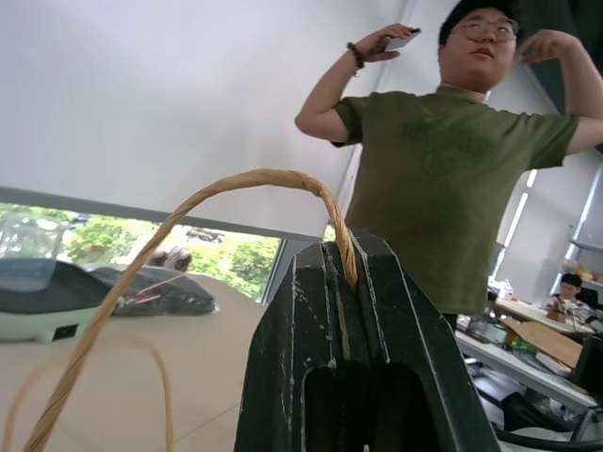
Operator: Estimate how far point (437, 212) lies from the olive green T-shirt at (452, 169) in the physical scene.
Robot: 0.11 meters
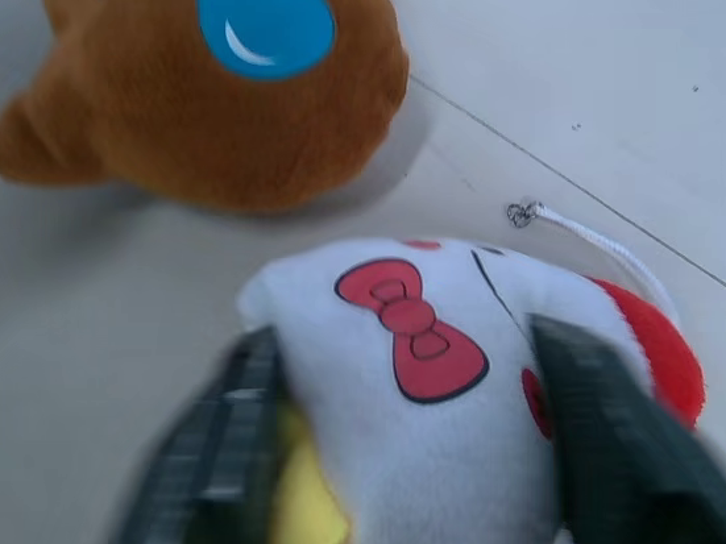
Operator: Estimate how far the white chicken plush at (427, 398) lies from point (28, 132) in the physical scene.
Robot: 0.10 meters
